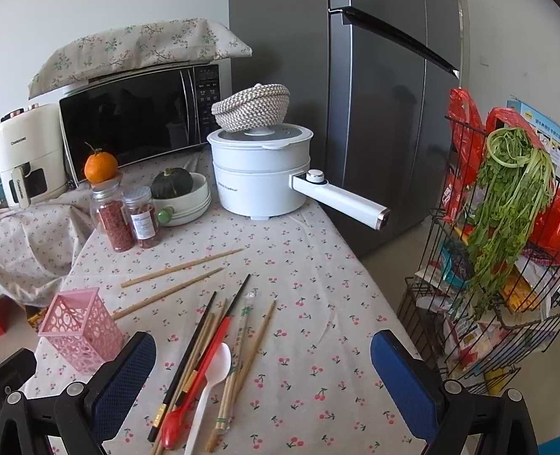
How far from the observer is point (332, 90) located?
0.572m

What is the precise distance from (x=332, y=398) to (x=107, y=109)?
74.9 centimetres

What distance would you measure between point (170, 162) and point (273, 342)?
2.018 feet

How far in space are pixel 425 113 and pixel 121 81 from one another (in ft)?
3.143

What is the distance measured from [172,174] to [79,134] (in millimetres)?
292

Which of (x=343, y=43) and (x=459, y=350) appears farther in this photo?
(x=343, y=43)

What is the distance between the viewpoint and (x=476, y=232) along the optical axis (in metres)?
0.242

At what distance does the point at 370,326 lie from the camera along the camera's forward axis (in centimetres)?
33.2

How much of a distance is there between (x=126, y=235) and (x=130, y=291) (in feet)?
0.455

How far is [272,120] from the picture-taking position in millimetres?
512

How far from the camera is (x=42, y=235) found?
489 mm

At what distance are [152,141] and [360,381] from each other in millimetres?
713

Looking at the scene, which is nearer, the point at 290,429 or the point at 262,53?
the point at 290,429

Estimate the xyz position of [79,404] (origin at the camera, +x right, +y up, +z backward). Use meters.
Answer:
(-0.061, -0.051, -0.046)

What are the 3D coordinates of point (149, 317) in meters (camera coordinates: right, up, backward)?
(-0.200, -0.134, -0.341)

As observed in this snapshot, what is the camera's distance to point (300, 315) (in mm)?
355

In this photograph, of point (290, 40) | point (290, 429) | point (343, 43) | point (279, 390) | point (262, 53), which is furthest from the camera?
point (262, 53)

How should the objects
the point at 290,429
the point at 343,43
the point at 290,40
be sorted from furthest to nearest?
1. the point at 290,40
2. the point at 343,43
3. the point at 290,429

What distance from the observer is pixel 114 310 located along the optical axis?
0.346 meters

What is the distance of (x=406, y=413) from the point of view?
64 millimetres

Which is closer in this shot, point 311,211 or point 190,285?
point 190,285

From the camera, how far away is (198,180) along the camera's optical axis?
0.599 meters

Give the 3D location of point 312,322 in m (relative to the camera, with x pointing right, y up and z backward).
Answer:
(0.047, -0.132, -0.344)
